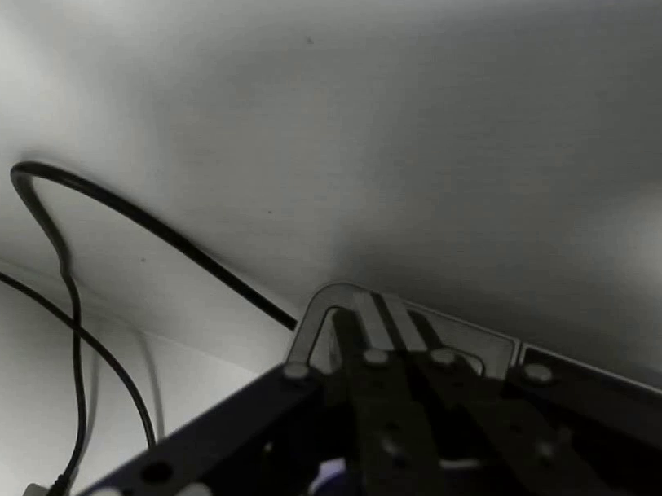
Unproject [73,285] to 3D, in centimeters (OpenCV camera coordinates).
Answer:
(-21.7, 3.2, 44.9)

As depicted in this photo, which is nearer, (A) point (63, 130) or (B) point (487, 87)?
(B) point (487, 87)

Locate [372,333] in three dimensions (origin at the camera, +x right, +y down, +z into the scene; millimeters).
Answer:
(10, 22, 145)

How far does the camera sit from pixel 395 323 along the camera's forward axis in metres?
0.15

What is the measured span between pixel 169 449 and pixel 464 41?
104mm

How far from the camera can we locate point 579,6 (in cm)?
11.3

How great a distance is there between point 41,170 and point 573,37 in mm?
234

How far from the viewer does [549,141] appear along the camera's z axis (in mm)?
145

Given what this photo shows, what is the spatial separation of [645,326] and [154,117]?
0.610ft

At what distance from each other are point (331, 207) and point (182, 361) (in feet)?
1.19

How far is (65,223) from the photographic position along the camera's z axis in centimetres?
33.1

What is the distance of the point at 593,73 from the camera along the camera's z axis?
125mm

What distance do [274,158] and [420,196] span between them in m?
0.05

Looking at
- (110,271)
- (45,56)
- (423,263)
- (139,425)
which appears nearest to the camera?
(45,56)

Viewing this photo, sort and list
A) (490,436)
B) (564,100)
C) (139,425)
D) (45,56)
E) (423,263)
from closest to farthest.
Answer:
1. (490,436)
2. (564,100)
3. (45,56)
4. (423,263)
5. (139,425)

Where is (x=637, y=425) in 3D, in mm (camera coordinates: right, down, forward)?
(56, 33, 109)

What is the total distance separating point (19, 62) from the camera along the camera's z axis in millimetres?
191

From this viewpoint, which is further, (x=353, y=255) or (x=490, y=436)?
(x=353, y=255)

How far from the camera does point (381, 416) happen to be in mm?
99

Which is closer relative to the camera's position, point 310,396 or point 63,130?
point 310,396

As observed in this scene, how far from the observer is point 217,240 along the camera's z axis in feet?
0.89

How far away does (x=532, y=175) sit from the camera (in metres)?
0.16

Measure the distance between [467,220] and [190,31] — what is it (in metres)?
0.10
